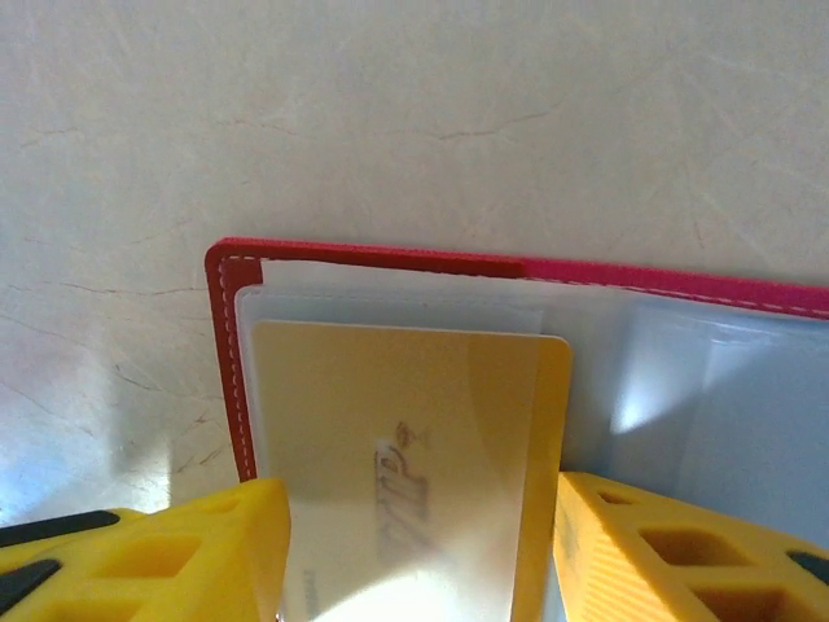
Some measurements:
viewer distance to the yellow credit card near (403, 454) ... 0.09 metres.
